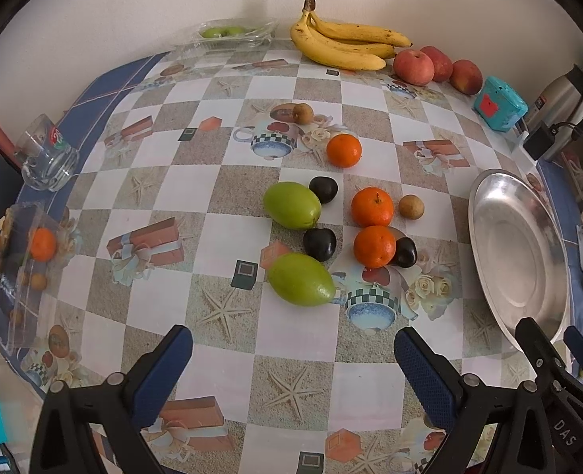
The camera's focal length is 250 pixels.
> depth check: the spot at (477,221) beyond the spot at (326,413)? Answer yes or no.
Yes
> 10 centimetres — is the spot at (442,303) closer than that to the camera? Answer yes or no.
No
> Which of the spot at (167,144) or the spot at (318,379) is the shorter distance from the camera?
Looking at the spot at (167,144) and the spot at (318,379), what sits nearer the lens is the spot at (318,379).
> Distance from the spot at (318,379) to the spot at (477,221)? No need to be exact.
The real-world distance between the spot at (477,221) and the spot at (318,379) is approximately 25 centimetres.
